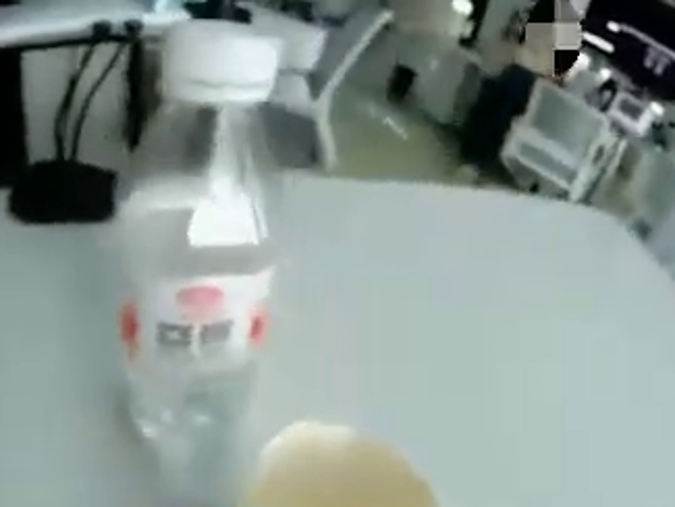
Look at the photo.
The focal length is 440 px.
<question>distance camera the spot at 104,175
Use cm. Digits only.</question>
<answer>31.0</answer>
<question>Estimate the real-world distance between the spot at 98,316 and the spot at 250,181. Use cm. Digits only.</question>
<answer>16.5</answer>
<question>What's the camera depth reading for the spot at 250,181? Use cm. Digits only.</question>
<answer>12.1</answer>
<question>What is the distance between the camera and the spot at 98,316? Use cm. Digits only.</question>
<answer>22.7</answer>
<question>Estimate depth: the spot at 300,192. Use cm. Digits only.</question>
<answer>41.8</answer>
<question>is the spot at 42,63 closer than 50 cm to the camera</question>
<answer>No.</answer>
